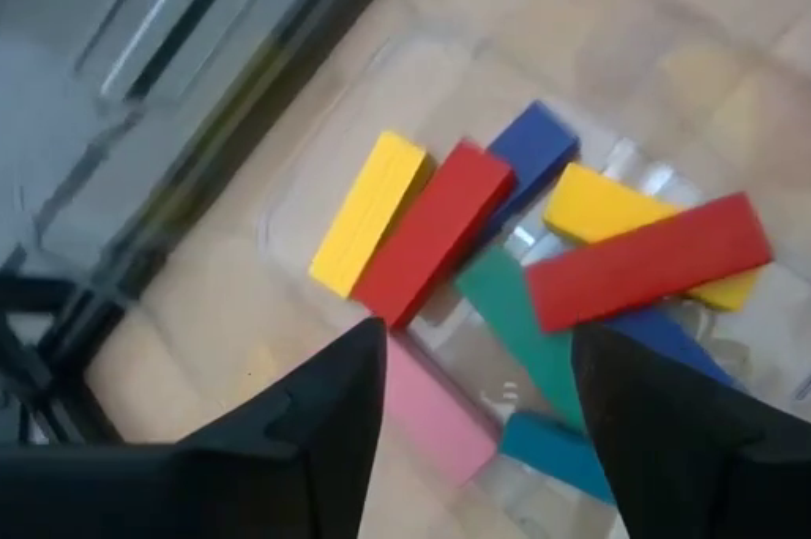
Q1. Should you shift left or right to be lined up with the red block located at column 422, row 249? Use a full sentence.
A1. Relative to the end effector, the red block located at column 422, row 249 falls on the left.

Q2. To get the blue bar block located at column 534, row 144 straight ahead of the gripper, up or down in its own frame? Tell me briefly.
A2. It's up in the gripper's frame.

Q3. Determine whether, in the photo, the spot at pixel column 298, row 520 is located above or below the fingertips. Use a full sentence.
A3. The spot at pixel column 298, row 520 appears below the fingertips in the photo.

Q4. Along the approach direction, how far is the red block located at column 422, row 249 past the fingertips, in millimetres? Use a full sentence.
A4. Along where the gripper points, the separation between its tips and the red block located at column 422, row 249 is 87 mm.

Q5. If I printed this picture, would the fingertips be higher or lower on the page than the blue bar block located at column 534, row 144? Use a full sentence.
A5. In the picture, the fingertips appear lower than the blue bar block located at column 534, row 144.

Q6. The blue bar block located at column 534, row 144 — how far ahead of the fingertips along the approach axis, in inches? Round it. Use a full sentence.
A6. The blue bar block located at column 534, row 144 lies ahead of the gripper tips, along the gripper axis, by 4 in.

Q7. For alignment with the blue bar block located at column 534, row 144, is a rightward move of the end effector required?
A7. yes

